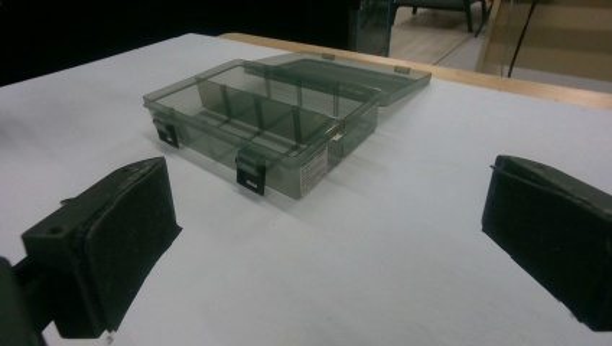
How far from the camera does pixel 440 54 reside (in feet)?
7.586

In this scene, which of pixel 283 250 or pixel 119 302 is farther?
pixel 283 250

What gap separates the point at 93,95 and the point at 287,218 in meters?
0.377

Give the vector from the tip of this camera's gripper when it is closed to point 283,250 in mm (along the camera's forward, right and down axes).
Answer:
(88, -23, 43)

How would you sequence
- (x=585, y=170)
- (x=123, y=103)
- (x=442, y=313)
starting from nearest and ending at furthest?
(x=442, y=313)
(x=585, y=170)
(x=123, y=103)

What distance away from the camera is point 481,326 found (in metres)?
0.154

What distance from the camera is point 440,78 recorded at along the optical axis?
431 mm

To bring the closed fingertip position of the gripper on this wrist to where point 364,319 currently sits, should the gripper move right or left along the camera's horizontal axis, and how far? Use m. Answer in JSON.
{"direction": "right", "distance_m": 0.022}

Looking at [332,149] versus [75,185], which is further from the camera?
[75,185]

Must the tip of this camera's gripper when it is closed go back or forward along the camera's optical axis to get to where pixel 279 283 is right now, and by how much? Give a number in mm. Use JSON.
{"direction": "forward", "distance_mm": 69}

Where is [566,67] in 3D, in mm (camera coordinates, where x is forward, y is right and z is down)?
(1188, 996, -404)

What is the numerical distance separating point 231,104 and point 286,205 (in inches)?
5.90

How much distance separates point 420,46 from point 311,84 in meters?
2.506

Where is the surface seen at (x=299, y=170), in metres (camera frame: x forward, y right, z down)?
(0.215, -0.004, -0.001)

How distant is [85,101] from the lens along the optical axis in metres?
0.418

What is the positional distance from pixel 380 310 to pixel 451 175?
0.136m

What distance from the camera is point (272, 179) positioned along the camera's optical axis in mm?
239

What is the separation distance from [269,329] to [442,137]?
0.752 ft

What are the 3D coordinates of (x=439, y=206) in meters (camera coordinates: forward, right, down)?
(0.223, 0.096, 0.024)

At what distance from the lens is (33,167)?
0.296 metres

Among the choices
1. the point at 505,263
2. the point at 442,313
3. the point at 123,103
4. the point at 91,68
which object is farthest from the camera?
the point at 91,68

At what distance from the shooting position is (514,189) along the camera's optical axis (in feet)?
0.239

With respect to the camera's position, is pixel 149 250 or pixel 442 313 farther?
pixel 442 313

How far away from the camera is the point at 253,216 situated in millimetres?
226

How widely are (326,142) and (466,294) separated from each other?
0.425 feet

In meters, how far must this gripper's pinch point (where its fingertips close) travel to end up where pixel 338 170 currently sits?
0.153

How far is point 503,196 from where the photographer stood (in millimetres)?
76
